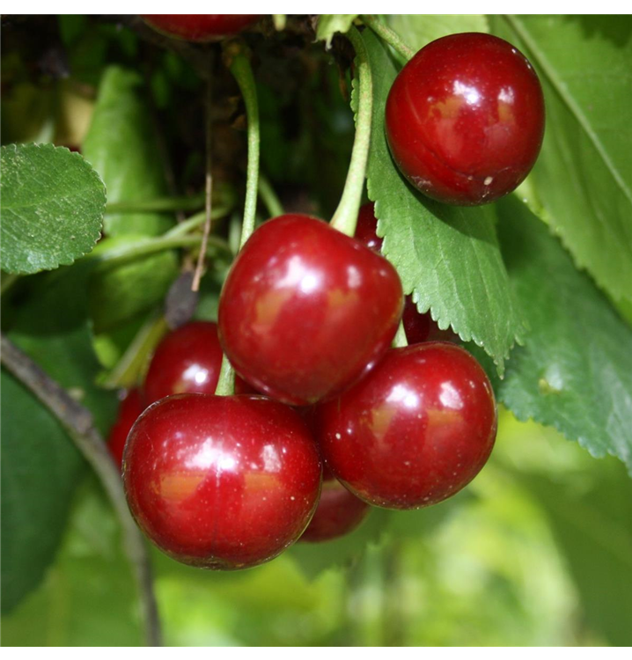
Between the cluster of cherries @ (331,344) and the green leaf @ (439,242), the one more in the foreground is the cluster of cherries.
The span of the red cherry @ (222,479) from edge to edge is 2 centimetres.
Based on the photo, the length of the green stem @ (252,172) is estimated at 4 centimetres.
The 3D distance between the green stem @ (252,172) and the red cherry @ (222,479) comes to 4 centimetres.
